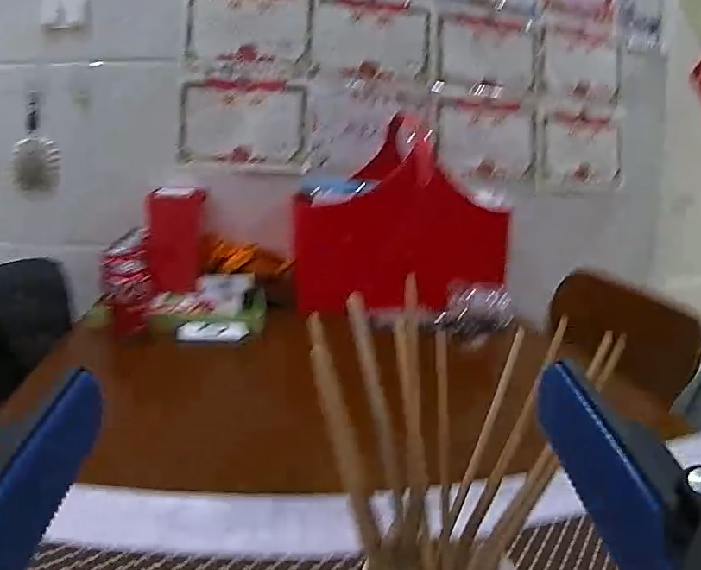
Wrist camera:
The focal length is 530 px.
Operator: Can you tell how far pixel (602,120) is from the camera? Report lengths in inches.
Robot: 48.1
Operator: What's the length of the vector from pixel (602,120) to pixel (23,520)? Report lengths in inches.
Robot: 56.0
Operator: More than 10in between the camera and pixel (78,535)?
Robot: Yes
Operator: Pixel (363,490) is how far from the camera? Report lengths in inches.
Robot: 10.3
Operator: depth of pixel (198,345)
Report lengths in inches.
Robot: 31.1
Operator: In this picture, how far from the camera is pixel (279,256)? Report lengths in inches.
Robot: 41.5
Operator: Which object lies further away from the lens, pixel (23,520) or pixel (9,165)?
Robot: pixel (9,165)
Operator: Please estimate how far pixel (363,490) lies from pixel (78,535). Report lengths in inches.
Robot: 10.4
